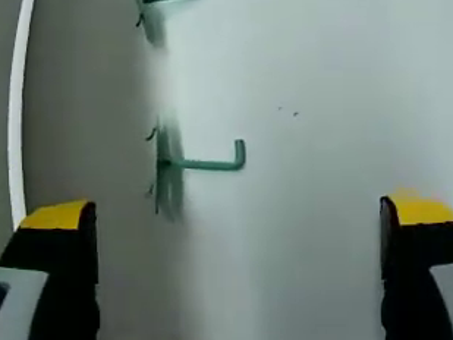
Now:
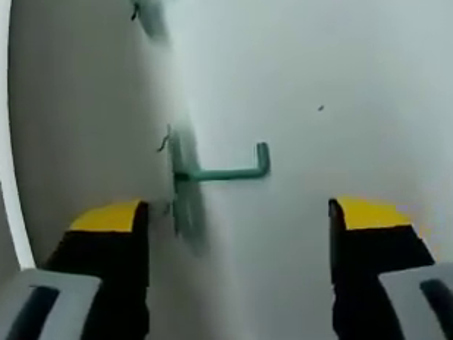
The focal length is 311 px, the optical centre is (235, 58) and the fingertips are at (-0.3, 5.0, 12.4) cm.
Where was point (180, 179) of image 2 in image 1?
[163, 165]
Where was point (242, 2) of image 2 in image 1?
[235, 17]
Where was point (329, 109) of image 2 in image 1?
[305, 114]
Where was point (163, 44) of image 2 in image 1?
[162, 50]
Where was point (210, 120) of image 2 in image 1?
[197, 117]
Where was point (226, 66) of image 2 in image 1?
[215, 71]
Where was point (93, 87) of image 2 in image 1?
[97, 82]
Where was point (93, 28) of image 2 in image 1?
[102, 32]
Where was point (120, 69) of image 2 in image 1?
[123, 69]
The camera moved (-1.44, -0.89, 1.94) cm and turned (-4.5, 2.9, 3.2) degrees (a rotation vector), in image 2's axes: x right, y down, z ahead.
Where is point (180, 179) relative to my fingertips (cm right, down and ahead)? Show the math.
Match in image 1: (163, 165)
Lens distortion: small
Corrected for the turn = (163, 165) rotated by (4.5, -2.9, -3.2) degrees = (154, 144)
Shift in y = 144 - 179 = -35 px
Pixels from centre = 144 - 58 = 86 px
Depth = (focal length * move down - pixels from centre * move ahead) / shift = (311 * (-0.89) - 86 * 1.94) / (-35) = (-276.79 - 166.84) / (-35) = -443.63 / (-35) = 12.7 cm
Right of the camera ≈ -2.4 cm
Down from the camera ≈ 5.2 cm
From the fingertips = (right, down, depth) - fingertips = (-2.4, 5.2, 12.7) - (-0.3, 5.0, 12.4) = (-2.1, 0.2, 0.3) cm
Is that point where the fingertips would close? maybe
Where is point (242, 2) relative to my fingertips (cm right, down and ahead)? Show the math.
Match in image 1: (235, 17)
Lens distortion: small
Corrected for the turn = (235, 17) rotated by (4.5, -2.9, -3.2) degrees = (216, -8)
Shift in x = 216 - 242 = -26 px
Pixels from centre = 216 - 235 = -19 px
Depth = (focal length * move right - pixels from centre * move ahead) / shift = (311 * (-1.44) - (-19) * 1.94) / (-26) = (-447.84 - (-36.86)) / (-26) = -410.98 / (-26) = 15.8 cm
Right of the camera = (x - centre x) * depth / focal length = (242 - 235) * 15.8 / 311 = 0.4 cm
Down from the camera = (y - centre y) * depth / focal length = (2 - 58) * 15.8 / 311 = -2.8 cm
From the fingertips = (right, down, depth) - fingertips = (0.4, -2.8, 15.8) - (-0.3, 5.0, 12.4) = (0.7, -7.8, 3.4) cm
Is that point where the fingertips would close? no
